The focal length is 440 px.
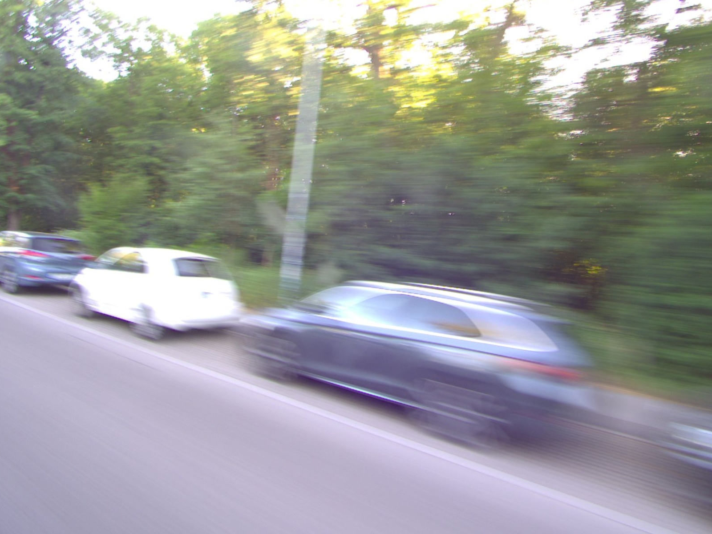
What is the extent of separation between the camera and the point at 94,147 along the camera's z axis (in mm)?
29049

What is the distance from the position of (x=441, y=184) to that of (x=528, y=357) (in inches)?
215

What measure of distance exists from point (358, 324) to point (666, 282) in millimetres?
6069

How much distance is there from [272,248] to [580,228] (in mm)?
13663

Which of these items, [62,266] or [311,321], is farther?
[62,266]

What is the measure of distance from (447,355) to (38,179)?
2927 centimetres

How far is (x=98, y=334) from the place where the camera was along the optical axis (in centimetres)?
774

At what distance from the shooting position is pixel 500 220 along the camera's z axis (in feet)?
31.5

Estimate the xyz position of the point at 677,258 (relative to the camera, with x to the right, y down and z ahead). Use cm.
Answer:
(589, -15, 774)

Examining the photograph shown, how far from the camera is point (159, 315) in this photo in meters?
7.37

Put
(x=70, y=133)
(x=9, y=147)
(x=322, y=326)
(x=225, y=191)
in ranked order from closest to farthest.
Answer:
(x=322, y=326) < (x=225, y=191) < (x=9, y=147) < (x=70, y=133)

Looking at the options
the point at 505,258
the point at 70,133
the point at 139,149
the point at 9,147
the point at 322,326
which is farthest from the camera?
the point at 70,133

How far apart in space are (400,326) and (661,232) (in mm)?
6184

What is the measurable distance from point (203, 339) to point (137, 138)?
23.2m

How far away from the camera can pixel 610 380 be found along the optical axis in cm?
758

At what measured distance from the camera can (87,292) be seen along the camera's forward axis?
28.6 ft

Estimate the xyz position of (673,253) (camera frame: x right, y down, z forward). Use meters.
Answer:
(5.79, -0.24, 7.69)

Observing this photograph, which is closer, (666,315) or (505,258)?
(666,315)

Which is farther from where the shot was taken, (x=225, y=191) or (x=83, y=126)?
(x=83, y=126)

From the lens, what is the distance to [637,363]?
26.3 feet

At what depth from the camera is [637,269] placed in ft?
28.0

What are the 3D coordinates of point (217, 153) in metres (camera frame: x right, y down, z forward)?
(-4.69, -3.71, 15.39)

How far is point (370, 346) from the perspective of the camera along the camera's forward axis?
4901 millimetres
